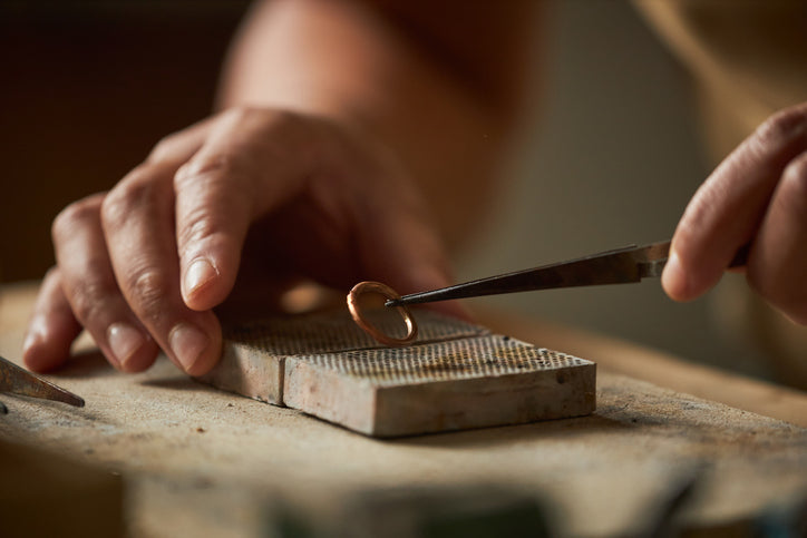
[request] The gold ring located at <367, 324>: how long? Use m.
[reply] 0.023 metres
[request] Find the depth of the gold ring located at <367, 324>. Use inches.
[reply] 16.5 inches
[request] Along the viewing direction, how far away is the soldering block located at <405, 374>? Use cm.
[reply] 38.9 centimetres
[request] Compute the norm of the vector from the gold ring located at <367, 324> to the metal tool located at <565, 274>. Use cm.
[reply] 5.8 centimetres
